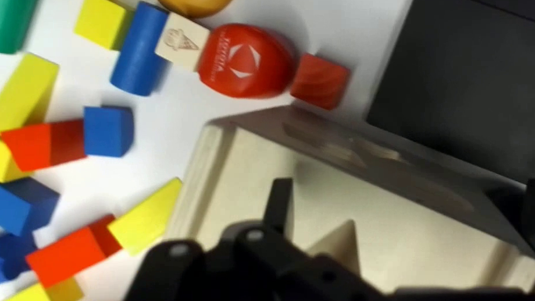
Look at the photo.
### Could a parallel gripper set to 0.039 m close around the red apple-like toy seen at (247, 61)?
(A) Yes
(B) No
(B)

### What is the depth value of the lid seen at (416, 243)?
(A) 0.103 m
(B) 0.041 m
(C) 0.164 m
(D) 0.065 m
(C)

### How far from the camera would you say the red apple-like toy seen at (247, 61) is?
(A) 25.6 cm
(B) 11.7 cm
(A)

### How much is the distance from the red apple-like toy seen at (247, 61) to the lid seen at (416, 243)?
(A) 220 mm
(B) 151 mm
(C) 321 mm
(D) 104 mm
(B)

